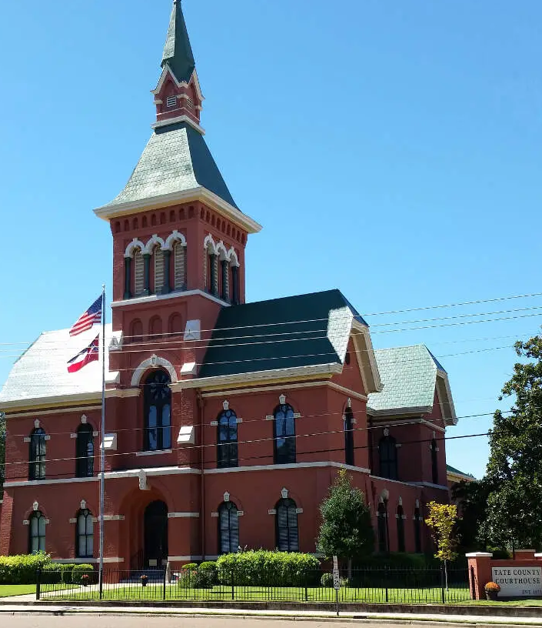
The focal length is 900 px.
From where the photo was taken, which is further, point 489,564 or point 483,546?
point 483,546

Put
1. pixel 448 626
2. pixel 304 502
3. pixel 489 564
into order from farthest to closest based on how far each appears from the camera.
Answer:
pixel 304 502
pixel 489 564
pixel 448 626

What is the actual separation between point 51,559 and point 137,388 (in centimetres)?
914

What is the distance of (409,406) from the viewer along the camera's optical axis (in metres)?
49.1

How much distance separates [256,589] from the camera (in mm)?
33670

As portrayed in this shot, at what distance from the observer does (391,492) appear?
45.3 metres

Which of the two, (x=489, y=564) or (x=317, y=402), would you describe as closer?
(x=489, y=564)

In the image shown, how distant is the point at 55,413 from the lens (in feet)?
148

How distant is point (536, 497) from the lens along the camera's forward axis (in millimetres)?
39834

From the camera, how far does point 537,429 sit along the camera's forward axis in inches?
1592

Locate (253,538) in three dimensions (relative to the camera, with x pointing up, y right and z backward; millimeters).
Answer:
(-9821, -776, -39353)

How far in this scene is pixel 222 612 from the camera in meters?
28.7

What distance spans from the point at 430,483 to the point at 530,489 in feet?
35.3

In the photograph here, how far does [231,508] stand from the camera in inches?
1594

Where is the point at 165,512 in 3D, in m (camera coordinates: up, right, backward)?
(-9.44, -5.01, -42.61)

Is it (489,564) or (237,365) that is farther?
(237,365)

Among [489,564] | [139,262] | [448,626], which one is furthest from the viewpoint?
[139,262]

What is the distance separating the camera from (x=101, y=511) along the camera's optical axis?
38615 millimetres

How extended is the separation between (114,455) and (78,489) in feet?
9.48

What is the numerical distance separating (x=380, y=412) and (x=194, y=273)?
13.5m

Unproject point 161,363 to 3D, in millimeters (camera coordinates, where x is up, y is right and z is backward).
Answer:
(-2384, -5249, -43079)

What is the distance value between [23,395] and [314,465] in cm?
1652

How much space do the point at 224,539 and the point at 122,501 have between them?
16.9 feet
